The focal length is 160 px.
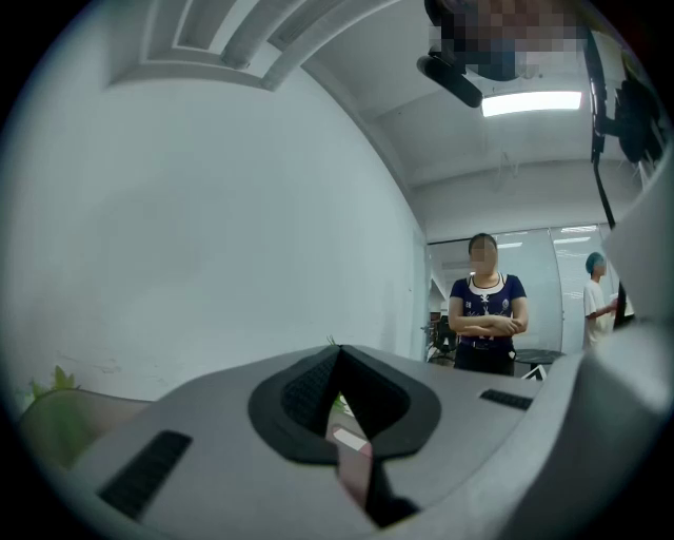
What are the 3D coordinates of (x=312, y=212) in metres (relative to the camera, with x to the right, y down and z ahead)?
(-0.109, -0.230, 0.614)

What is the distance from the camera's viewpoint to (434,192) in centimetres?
232.3

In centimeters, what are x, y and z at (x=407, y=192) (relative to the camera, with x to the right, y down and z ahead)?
(113.0, -128.6, 238.0)

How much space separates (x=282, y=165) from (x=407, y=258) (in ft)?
4.77

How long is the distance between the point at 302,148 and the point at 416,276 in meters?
1.80

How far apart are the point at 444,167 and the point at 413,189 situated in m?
0.67

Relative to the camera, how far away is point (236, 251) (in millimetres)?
392

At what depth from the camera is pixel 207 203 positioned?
0.33m

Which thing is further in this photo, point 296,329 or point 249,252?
point 296,329

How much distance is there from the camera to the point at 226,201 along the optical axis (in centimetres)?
36.9

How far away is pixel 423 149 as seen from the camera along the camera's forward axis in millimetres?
1857

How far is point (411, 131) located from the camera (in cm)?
161.8

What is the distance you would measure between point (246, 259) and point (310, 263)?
0.774ft

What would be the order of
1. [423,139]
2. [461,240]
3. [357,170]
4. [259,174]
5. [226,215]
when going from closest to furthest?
[226,215]
[259,174]
[357,170]
[423,139]
[461,240]

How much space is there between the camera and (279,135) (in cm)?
49.2

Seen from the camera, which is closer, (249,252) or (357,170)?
(249,252)

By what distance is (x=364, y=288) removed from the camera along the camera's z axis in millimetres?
889
